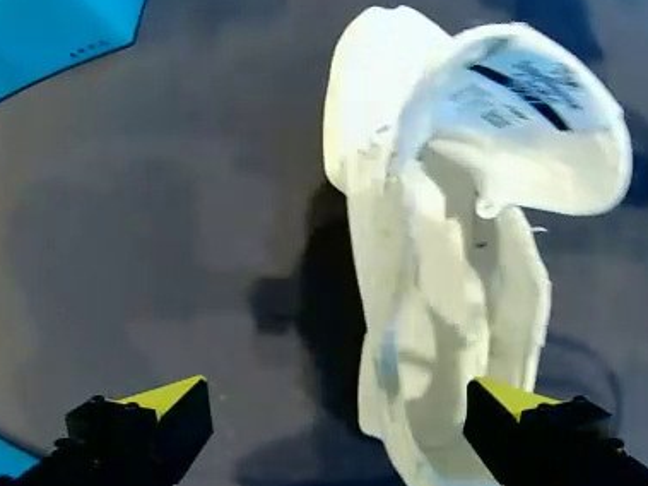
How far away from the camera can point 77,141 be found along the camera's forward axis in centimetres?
26.1

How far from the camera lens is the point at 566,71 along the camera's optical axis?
63 millimetres

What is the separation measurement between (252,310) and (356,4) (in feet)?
0.815

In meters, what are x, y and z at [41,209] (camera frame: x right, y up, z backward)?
(-0.262, 0.031, -0.260)

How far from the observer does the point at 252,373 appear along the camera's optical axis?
234mm

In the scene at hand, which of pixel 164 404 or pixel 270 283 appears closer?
pixel 164 404

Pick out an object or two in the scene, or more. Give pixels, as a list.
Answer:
- white fabric low-top sneaker (455, 257)

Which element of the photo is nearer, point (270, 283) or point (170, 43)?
point (270, 283)

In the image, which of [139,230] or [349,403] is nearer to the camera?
[349,403]

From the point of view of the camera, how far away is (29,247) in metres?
0.259

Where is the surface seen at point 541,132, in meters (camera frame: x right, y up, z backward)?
(0.068, 0.035, -0.095)

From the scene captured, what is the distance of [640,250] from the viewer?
0.212 m

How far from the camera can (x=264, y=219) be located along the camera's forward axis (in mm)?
240

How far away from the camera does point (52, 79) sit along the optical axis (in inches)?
10.69

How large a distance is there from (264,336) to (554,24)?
1.162ft

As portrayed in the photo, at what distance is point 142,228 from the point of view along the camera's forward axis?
0.248 metres

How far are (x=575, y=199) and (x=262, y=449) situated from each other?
0.246 metres

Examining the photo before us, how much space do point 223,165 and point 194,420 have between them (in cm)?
19.1
